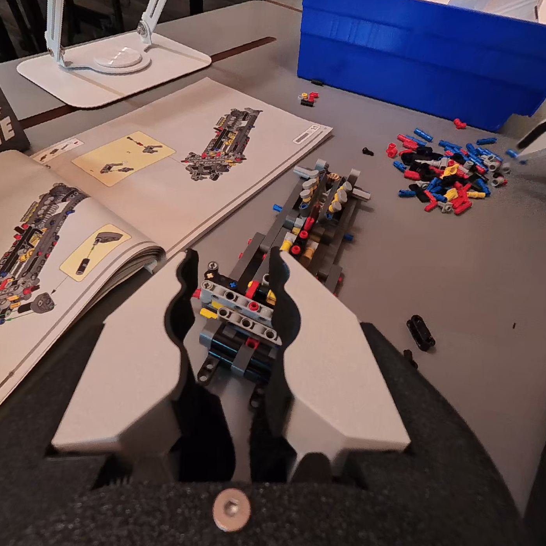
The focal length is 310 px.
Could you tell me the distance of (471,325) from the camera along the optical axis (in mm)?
238

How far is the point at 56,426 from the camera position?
0.193 ft

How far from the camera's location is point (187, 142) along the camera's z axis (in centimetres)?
33.1

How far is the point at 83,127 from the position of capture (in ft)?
1.088

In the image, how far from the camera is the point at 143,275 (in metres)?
0.224

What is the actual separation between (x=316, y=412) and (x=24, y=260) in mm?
225

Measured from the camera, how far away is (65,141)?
0.303 m

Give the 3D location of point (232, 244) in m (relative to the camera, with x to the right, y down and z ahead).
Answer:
(-0.035, -0.023, 0.255)

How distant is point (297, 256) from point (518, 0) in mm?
391

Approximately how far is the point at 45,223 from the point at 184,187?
0.117 meters

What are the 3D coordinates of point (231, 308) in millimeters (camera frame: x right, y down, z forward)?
(-27, 22, 193)

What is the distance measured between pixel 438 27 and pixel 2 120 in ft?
1.465

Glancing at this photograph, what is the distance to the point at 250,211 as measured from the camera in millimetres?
283

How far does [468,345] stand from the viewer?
0.745ft

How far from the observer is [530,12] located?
38.2 cm

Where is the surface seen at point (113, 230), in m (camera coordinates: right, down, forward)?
(-0.112, -0.030, 0.209)

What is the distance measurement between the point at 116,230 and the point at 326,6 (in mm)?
378
